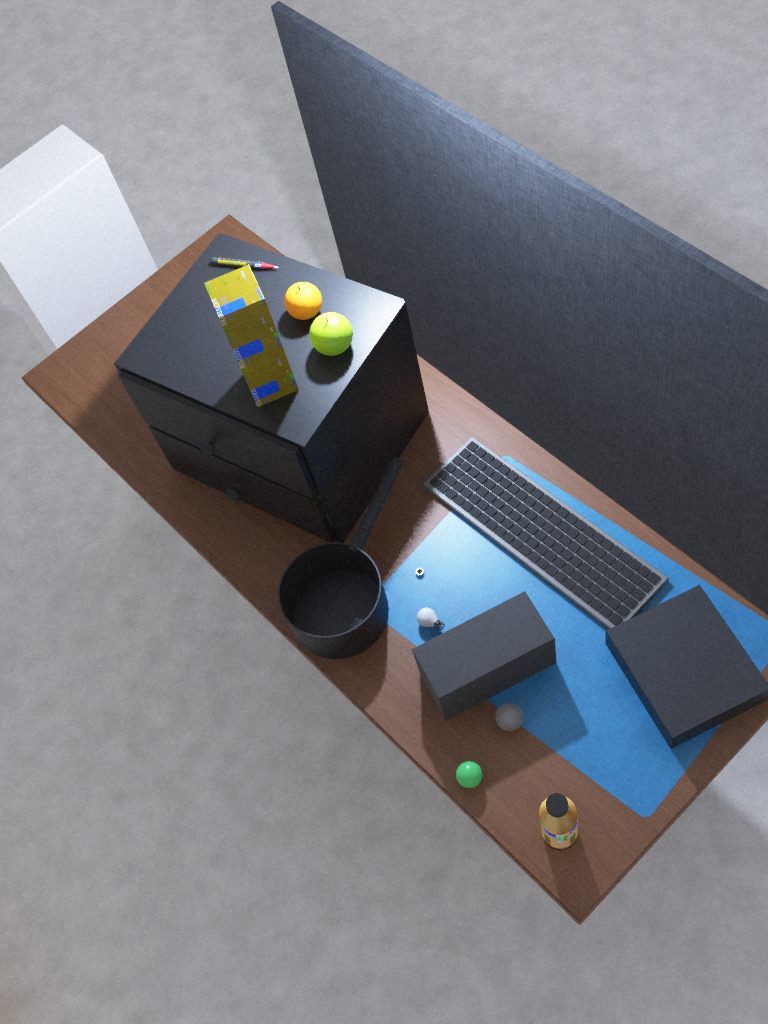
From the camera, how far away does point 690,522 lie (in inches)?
93.53

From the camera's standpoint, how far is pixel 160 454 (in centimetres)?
216.9

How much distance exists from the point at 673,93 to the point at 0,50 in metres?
2.487

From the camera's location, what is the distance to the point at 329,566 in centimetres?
196.8

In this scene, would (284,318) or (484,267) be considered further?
(484,267)

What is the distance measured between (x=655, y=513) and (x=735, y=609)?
64.8 cm

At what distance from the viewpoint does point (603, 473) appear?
8.303ft

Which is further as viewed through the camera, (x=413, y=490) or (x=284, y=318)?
(x=413, y=490)

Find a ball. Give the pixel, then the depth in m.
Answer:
(469, 774), 1.737 m

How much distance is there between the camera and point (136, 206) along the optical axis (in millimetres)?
3831

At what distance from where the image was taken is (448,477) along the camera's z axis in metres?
2.026

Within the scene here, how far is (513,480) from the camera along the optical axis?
200.2 cm

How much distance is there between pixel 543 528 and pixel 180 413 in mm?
629

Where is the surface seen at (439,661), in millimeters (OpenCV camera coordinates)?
(85, 228, 1770)

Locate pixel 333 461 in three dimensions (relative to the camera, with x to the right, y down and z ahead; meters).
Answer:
(-0.081, -0.081, 1.853)

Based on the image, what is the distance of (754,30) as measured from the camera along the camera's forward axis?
12.423 feet

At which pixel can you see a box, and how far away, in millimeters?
[686,666], 1754 millimeters

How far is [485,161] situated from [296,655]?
54.96 inches

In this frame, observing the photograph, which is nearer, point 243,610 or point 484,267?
point 484,267
